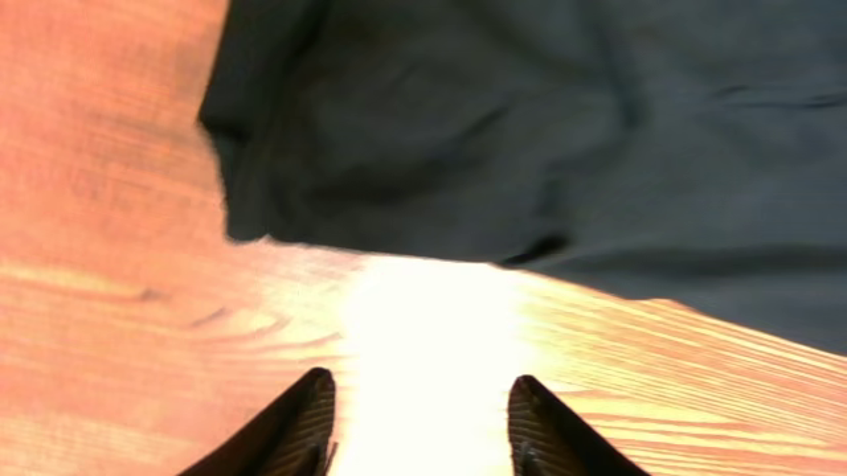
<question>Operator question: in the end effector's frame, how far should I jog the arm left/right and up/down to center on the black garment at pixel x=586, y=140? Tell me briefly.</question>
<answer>You'd move 6.9 centimeters to the right and 3.0 centimeters up.</answer>
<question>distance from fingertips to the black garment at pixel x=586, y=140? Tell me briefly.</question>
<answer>Around 13.3 centimeters to the black garment at pixel x=586, y=140.</answer>
